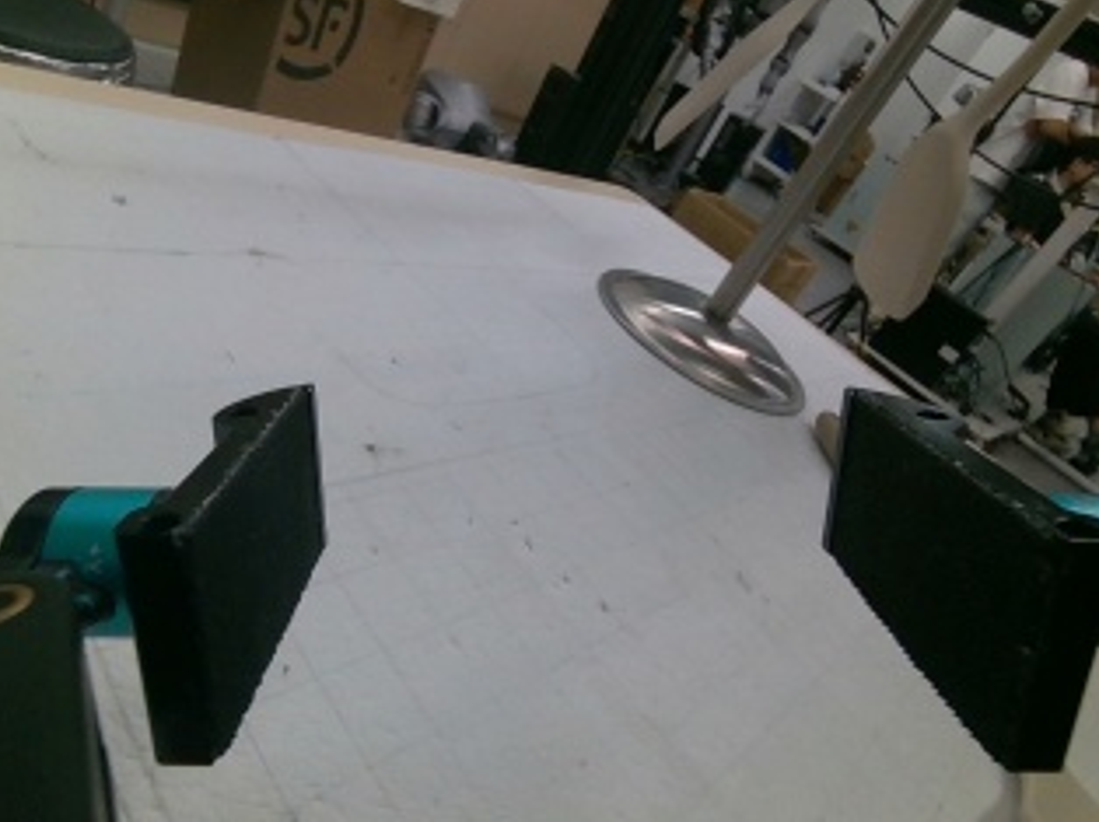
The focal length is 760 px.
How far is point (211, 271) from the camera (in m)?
0.291
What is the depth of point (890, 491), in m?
0.088
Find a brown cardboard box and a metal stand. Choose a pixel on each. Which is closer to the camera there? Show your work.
Brown cardboard box: at (306, 50), depth ≈ 168.2 cm
Metal stand: at (687, 327), depth ≈ 45.3 cm
Comparison: 45.3 < 168.2
Answer: metal stand
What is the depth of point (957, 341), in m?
2.862
